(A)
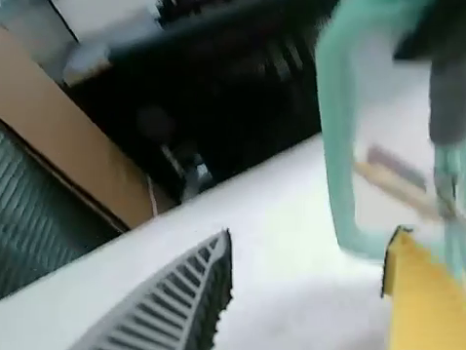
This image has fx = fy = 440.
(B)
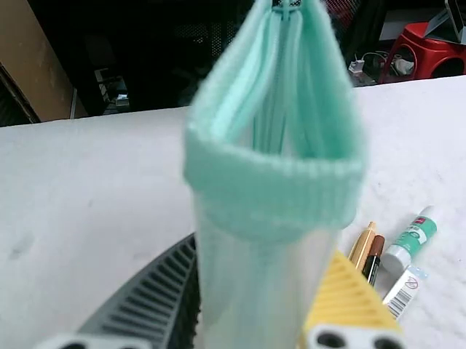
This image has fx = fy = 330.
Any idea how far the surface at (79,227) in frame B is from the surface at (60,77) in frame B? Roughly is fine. The estimated distance from the surface at (60,77) in frame B to the surface at (79,227) in frame B is 117 cm.
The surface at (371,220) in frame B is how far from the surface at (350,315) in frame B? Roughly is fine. The direct distance between the surface at (350,315) in frame B and the surface at (371,220) in frame B works out to 25 cm.
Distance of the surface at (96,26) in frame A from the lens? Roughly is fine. Measured from the camera, the surface at (96,26) in frame A is 222 cm away.
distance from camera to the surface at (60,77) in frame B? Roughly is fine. The surface at (60,77) in frame B is at a depth of 127 cm.
